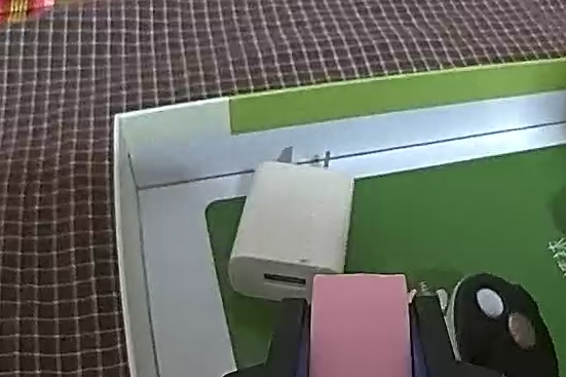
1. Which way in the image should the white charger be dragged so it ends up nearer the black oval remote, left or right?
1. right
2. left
1
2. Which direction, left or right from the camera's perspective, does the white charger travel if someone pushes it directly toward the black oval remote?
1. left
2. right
2
